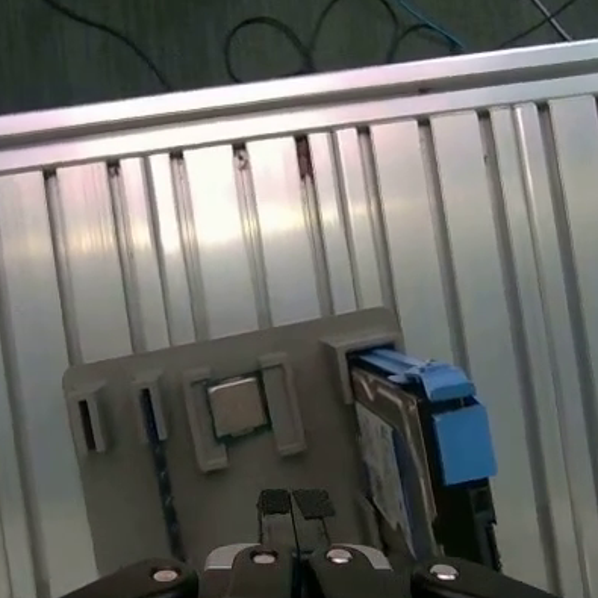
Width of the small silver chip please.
3.2 cm wide.
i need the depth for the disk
Around 26.2 cm.
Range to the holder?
Roughly 36.3 cm from the viewpoint.
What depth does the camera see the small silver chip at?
Approximately 35.7 cm.
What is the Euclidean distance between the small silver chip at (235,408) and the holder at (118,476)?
8.3 cm or so.
